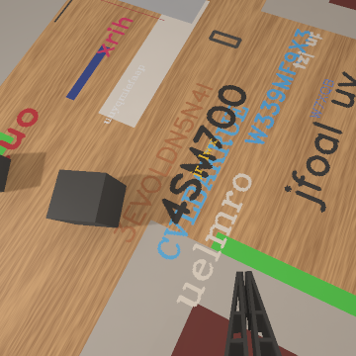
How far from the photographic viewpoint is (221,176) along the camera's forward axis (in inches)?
8.70

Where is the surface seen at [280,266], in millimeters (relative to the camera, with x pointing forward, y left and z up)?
(190, -77, -66)

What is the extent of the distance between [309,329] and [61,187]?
20.2cm

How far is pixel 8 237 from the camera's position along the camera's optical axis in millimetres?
248

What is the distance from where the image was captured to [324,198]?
0.642ft

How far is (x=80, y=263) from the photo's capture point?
0.746 feet

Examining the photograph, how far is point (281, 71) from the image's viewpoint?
237mm

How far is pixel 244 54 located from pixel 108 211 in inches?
7.39

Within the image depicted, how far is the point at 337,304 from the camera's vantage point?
0.173m

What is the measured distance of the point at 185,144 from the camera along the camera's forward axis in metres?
0.237

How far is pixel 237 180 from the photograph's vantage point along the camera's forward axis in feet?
0.711

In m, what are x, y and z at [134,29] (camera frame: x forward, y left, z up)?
(0.288, 0.041, 0.153)

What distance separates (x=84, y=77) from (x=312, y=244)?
0.259 meters

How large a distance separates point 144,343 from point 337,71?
275 millimetres
